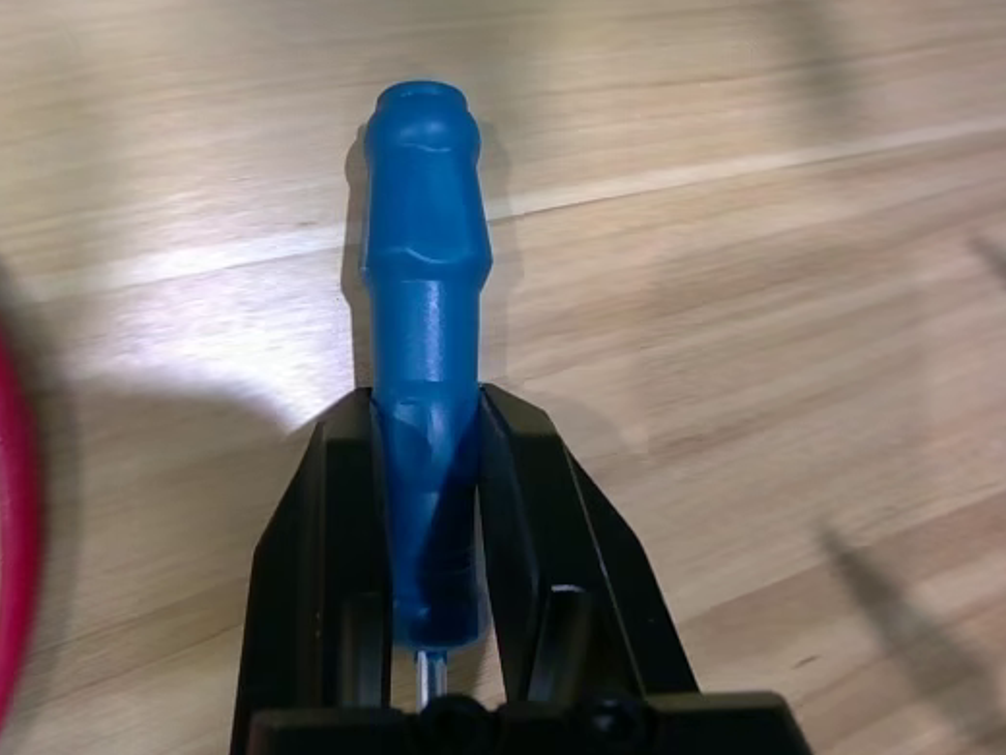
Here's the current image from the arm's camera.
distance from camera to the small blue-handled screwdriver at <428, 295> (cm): 11.7
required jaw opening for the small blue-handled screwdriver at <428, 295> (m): 0.016
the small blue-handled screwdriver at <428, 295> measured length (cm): 9.2
